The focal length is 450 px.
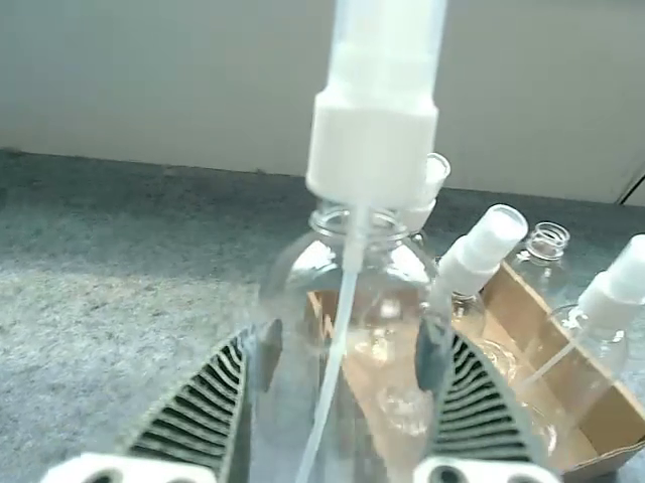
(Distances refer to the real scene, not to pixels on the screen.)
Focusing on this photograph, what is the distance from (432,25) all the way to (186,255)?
1.048 ft

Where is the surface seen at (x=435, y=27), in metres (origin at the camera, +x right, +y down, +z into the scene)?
(0.017, -0.037, 0.078)

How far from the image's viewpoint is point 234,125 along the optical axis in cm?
45.1

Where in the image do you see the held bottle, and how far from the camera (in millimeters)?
[343, 292], 91 millimeters

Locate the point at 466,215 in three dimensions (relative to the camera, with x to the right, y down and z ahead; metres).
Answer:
(0.137, -0.027, 0.470)

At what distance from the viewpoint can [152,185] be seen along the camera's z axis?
1.432ft

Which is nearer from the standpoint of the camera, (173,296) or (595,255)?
(173,296)

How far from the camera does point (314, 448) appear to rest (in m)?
0.10

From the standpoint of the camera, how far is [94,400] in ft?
0.83

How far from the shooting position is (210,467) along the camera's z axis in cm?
7.9

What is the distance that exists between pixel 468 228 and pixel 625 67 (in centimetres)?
21.2

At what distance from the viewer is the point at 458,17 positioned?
1.313ft

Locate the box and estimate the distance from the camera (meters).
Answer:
[519, 296], 0.320 meters

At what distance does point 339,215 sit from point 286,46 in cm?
36.3

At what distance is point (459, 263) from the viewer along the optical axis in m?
0.20

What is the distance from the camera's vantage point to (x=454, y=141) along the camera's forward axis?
476mm

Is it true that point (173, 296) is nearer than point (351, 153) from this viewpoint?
No

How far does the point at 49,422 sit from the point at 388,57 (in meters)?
0.26

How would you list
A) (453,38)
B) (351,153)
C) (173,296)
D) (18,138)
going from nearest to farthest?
(351,153), (173,296), (453,38), (18,138)
